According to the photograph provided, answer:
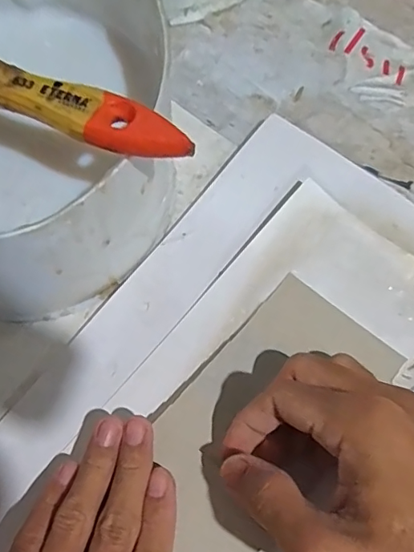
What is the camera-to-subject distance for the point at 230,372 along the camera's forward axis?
261 millimetres

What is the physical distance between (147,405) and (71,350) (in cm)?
5.3

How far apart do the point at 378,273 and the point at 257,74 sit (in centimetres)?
15.3

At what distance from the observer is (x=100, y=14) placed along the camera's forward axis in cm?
29.4

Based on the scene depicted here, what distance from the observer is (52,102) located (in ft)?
0.688

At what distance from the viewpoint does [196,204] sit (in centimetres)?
30.9

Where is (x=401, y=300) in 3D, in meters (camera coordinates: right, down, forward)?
(0.104, 0.016, 0.284)

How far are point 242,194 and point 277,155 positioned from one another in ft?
0.101

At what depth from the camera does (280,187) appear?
310 mm

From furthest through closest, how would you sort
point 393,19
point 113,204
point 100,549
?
point 393,19 → point 113,204 → point 100,549

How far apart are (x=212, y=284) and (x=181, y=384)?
6.1 cm

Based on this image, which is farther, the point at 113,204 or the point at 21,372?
the point at 21,372

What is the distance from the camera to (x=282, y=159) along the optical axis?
315 millimetres

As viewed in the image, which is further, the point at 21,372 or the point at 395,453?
the point at 21,372

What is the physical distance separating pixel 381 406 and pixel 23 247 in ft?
0.523

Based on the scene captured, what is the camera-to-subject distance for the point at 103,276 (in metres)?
0.270

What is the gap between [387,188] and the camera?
0.317 m

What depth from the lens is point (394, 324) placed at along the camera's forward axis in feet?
0.916

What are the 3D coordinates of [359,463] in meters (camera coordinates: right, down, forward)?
(0.055, 0.069, 0.179)

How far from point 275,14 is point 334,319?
221 millimetres

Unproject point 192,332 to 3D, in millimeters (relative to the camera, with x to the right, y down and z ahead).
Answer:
(-8, 33, 275)

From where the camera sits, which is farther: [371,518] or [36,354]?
[36,354]

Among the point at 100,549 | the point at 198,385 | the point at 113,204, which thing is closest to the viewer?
the point at 100,549
